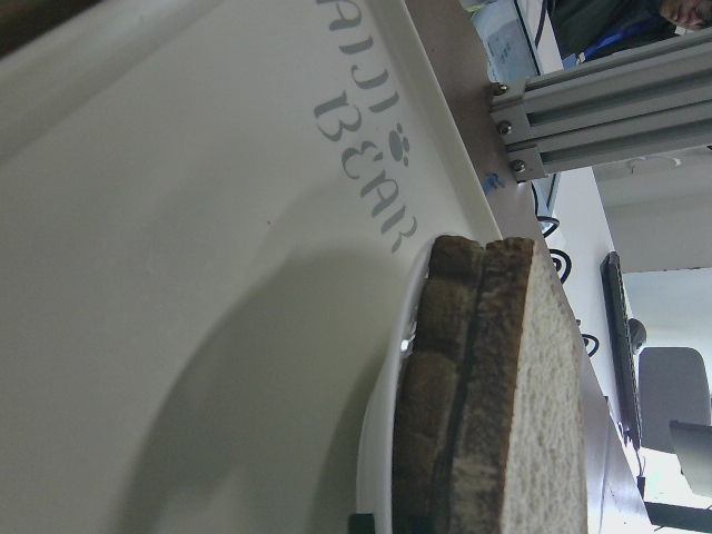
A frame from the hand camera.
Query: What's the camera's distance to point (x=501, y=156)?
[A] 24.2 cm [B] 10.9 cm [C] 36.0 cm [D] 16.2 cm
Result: C
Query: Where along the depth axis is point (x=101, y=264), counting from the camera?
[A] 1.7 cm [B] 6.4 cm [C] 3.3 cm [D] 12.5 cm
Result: D
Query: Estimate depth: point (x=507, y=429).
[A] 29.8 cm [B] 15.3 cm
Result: B
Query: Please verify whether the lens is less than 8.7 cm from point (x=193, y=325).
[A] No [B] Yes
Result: A
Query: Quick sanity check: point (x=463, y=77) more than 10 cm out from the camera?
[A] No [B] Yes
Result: B
